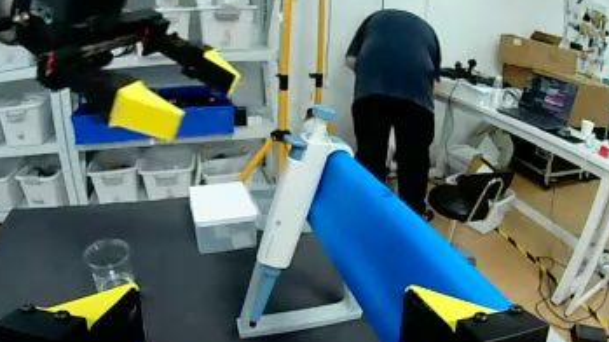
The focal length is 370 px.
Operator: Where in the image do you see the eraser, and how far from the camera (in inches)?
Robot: The camera can't see the eraser from here.
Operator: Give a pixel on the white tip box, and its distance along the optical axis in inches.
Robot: [222, 217], 23.1 inches
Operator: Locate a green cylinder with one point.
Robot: I don't see any green cylinder in this image.
